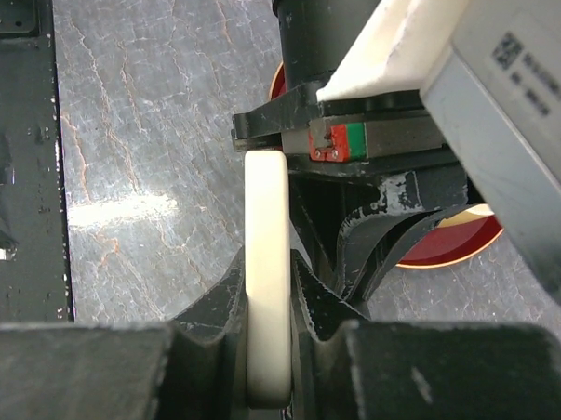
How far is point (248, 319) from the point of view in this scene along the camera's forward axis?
93 millimetres

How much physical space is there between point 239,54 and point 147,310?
0.290 m

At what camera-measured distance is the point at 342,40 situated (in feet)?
0.330

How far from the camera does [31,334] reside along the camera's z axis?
0.034m

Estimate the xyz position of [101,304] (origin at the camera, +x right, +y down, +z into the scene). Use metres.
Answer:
(-0.159, 0.084, 0.320)

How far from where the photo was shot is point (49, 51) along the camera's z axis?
368mm

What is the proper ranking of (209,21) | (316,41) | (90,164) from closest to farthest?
(316,41), (90,164), (209,21)

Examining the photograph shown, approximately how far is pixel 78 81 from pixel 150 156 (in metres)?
0.110

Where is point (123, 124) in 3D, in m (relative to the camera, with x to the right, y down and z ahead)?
(-0.159, -0.087, 0.365)

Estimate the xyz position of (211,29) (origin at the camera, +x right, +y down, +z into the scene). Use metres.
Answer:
(-0.078, -0.206, 0.411)

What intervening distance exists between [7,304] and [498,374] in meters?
0.377

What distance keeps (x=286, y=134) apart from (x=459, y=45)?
71 millimetres

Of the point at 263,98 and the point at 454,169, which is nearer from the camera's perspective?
the point at 454,169

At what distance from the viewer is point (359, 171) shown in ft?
0.255

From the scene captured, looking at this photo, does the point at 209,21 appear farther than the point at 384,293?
Yes

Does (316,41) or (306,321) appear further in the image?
(316,41)

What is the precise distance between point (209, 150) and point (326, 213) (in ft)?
0.805

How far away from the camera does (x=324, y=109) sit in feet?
0.263

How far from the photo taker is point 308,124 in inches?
3.59

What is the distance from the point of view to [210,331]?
0.074 metres

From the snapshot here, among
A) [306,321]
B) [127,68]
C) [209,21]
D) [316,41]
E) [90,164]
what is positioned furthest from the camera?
[209,21]

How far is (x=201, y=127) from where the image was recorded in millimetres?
379
